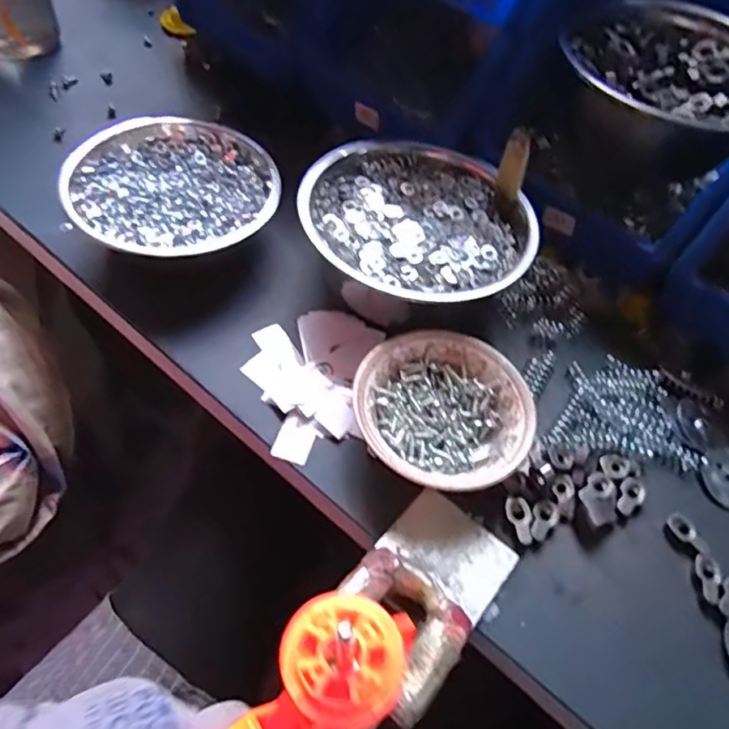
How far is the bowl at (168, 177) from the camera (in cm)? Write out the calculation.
Edges: (57, 186), (281, 186)
Real span ≈ 19.3 cm
Span in the image = 281 - 57 = 224 px
Focal length ≈ 580 px
Distance = focal length × real span / span in the image = 580 × 19.3 / 224 = 50.0 cm
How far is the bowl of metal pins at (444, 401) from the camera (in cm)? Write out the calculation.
Edges: (353, 410), (536, 410)
Real span ≈ 12.9 cm
Span in the image = 536 - 353 = 183 px
Distance = focal length × real span / span in the image = 580 × 12.9 / 183 = 40.9 cm
